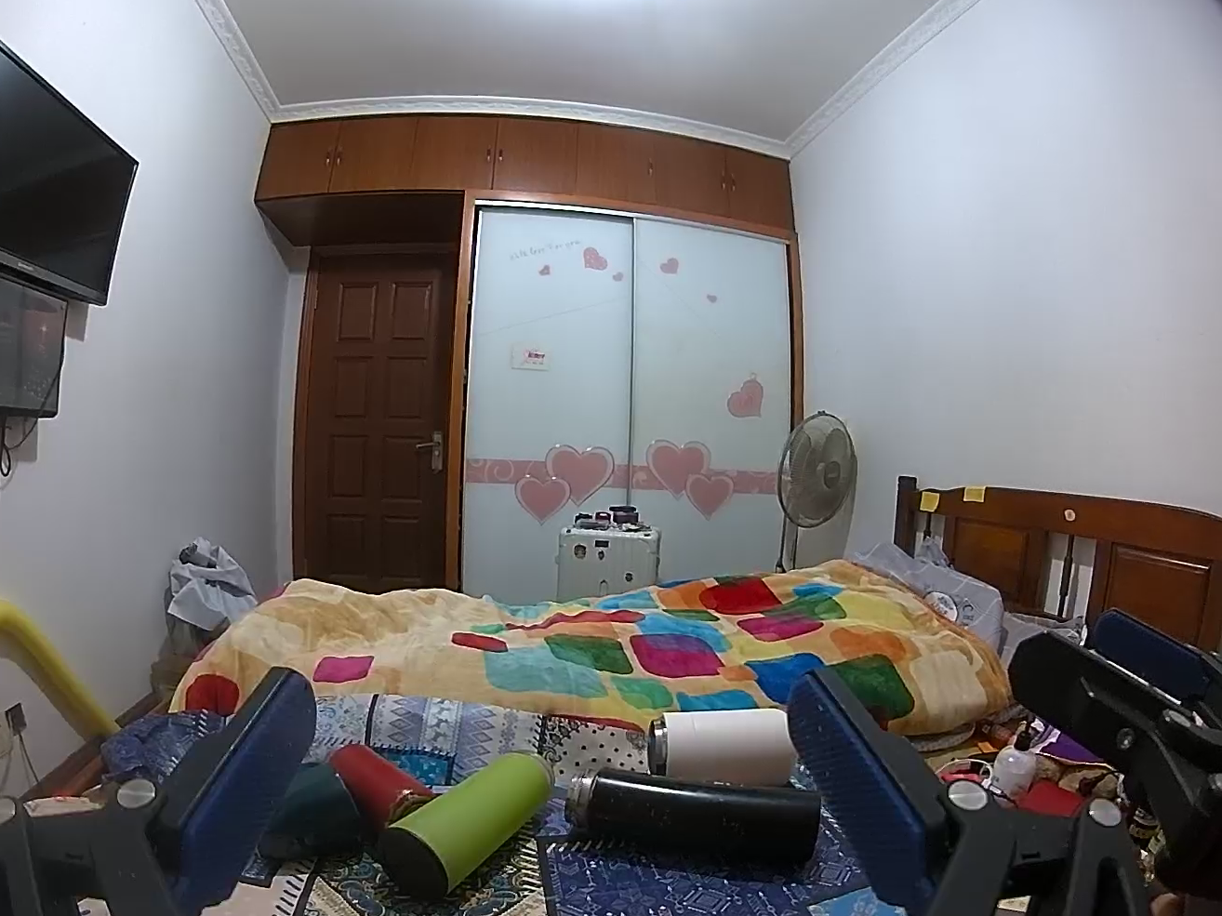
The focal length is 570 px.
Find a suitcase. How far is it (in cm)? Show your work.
Position in the image: (609, 559)
Opposite edges: (557, 563), (657, 563)
Size in pixels = 657 - 557 = 100 px
Real size ≈ 36.1 cm
Depth = focal length × real size / size in pixels = 570 × 36.1 / 100 = 205.8 cm
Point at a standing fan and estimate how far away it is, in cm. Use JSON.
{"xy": [818, 473], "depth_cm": 192.8}
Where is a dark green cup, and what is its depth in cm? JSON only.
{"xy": [316, 808], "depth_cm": 36.7}
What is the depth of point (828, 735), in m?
0.091
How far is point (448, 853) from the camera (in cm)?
33.7
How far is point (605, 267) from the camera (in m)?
2.336
